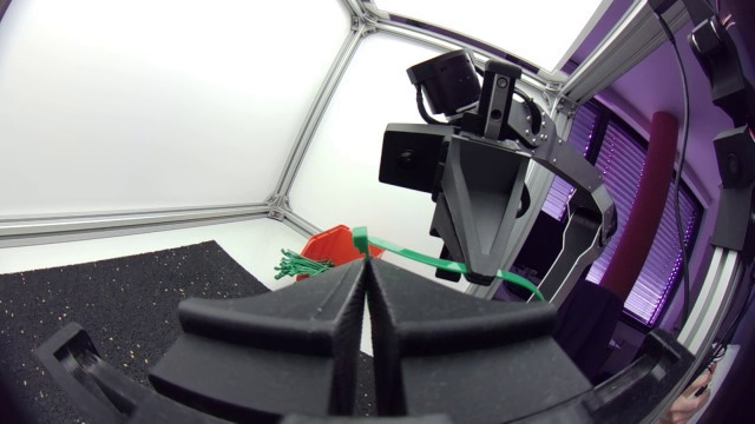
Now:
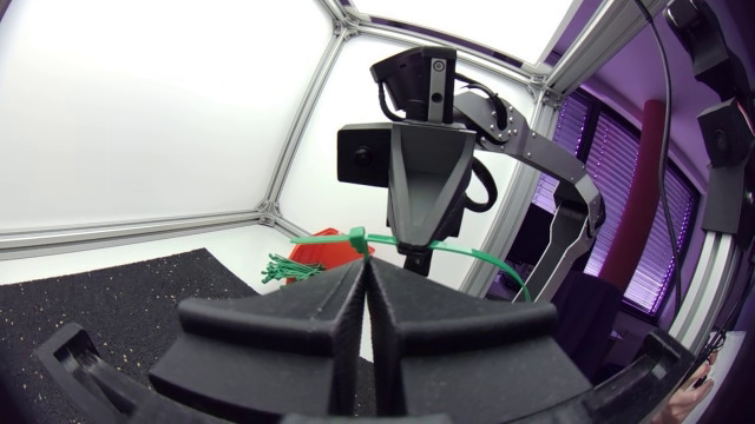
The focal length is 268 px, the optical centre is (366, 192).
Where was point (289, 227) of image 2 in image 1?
[299, 222]
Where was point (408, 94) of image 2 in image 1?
[447, 98]
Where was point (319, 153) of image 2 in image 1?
[331, 148]
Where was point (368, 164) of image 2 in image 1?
[413, 168]
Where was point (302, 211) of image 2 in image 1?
[312, 206]
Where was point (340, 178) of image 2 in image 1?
[381, 179]
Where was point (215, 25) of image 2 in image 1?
[234, 14]
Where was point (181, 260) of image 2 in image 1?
[189, 253]
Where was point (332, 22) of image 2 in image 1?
[350, 18]
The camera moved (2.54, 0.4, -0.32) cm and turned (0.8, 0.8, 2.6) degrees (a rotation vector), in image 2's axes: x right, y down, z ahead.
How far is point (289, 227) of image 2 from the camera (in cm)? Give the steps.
In image 1: (299, 222)
Lens distortion: small
With the camera's turn undone = (299, 222) rotated by (-0.8, -0.8, -2.6) degrees = (296, 229)
Disparity in x = 296 - 289 = 7 px, too small to triangulate
Estimated depth ~ 86.8 cm
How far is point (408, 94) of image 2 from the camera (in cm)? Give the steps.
In image 1: (447, 98)
Lens distortion: small
With the camera's turn undone = (447, 98) rotated by (-0.8, -0.8, -2.6) degrees = (438, 99)
Disparity in x = 438 - 408 = 30 px
Pixels from centre = 438 - 366 = 72 px
Depth = (focal length * move right - pixels from centre * move ahead) / disparity = (268 * 2.54 - 72 * (-0.32)) / 30 = (680.72 - (-23.04)) / 30 = 703.76 / 30 = 23.5 cm
